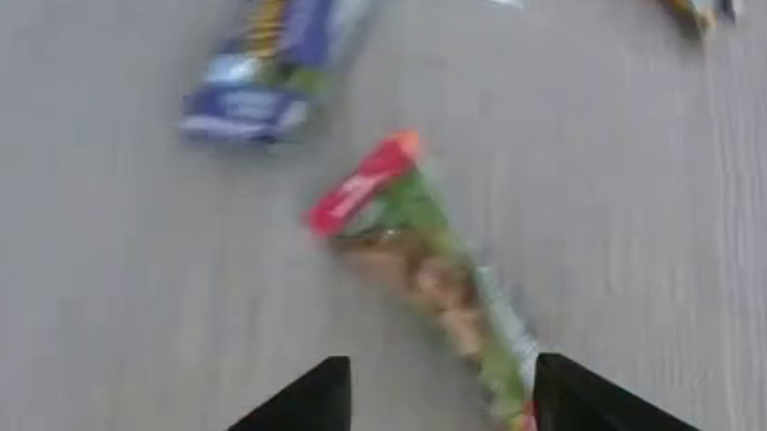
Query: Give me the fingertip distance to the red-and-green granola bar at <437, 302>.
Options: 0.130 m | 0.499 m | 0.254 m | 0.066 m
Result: 0.066 m
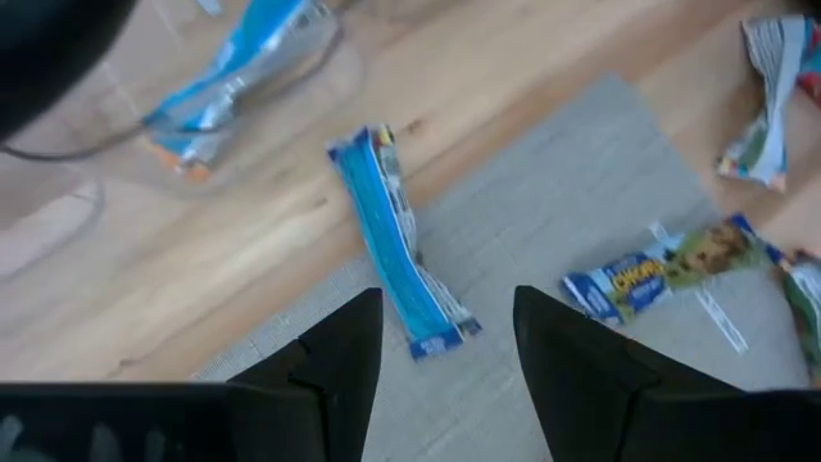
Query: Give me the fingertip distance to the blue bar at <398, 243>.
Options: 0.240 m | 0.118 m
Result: 0.118 m
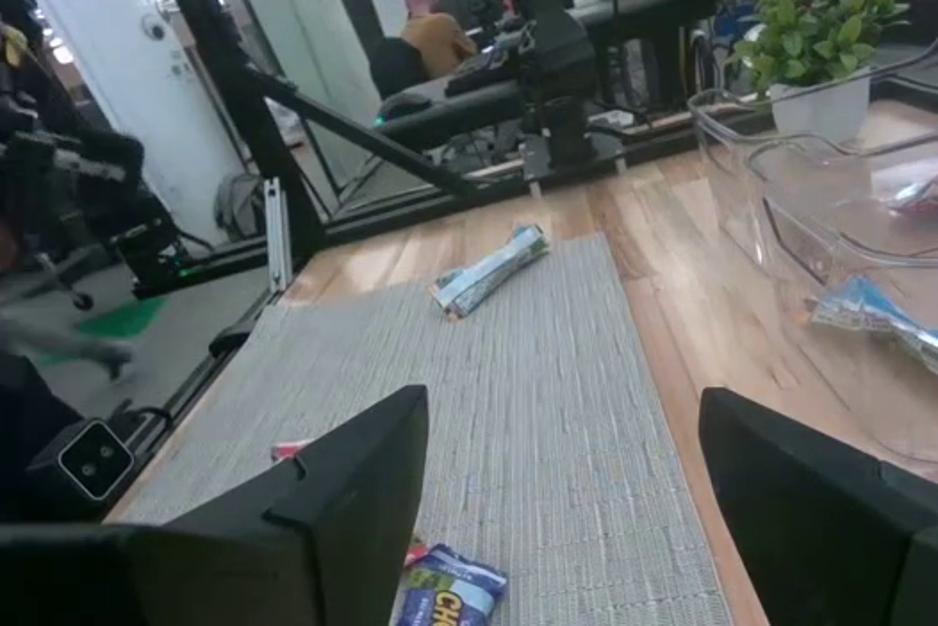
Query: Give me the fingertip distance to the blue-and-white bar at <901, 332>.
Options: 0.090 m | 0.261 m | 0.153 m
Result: 0.261 m
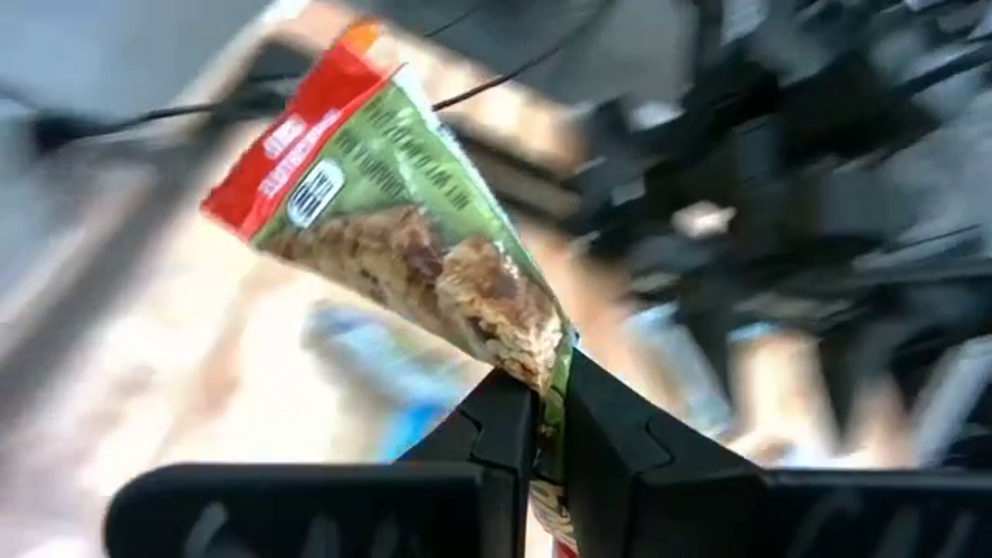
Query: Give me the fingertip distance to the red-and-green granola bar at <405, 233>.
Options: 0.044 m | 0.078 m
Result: 0.044 m
